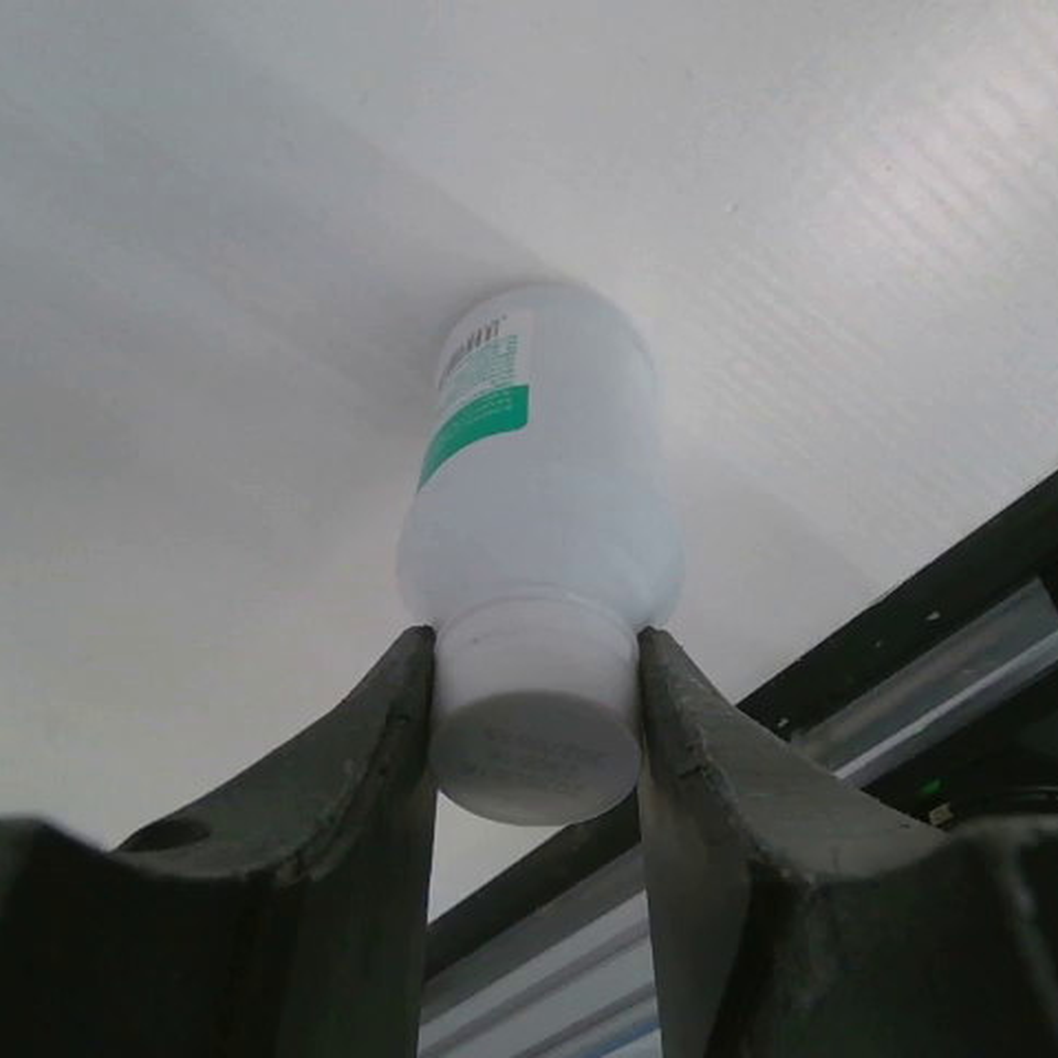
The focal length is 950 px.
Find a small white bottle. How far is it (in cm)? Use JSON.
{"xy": [541, 534], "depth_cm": 13.6}
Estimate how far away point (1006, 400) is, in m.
0.197
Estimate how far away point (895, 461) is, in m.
0.207
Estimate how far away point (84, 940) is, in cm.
4.2
